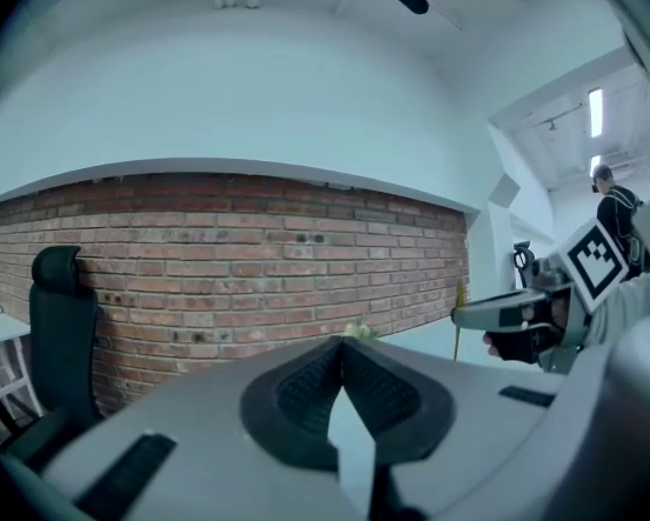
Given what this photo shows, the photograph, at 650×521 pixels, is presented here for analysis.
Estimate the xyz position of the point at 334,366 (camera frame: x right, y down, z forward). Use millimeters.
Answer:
(5, 64, 99)

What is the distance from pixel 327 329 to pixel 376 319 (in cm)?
23.2

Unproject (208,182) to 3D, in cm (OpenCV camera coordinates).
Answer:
(-44.2, -28.3, 57.5)

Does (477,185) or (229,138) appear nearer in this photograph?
(229,138)

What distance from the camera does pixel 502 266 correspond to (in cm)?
83.4

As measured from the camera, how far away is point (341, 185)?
28.68 inches

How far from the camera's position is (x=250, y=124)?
0.50 metres

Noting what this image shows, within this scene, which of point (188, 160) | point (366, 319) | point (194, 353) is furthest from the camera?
point (366, 319)

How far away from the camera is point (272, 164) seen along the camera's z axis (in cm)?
52.8

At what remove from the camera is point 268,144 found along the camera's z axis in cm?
51.3

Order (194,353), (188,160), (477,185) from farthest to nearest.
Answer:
(477,185)
(194,353)
(188,160)

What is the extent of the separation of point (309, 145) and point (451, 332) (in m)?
1.00

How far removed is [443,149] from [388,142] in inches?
17.48

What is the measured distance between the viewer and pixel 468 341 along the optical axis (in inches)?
21.81

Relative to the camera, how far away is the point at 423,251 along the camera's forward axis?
2.829 ft

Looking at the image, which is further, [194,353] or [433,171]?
[433,171]

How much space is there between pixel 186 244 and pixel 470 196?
1460 mm

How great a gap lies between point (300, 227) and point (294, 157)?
25.8 cm

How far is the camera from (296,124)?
1.781 ft

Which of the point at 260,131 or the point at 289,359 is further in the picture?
the point at 260,131

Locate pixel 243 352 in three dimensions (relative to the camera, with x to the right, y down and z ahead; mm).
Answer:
(-296, 332, 586)

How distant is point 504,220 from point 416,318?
1.01 metres

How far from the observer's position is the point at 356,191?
0.76m
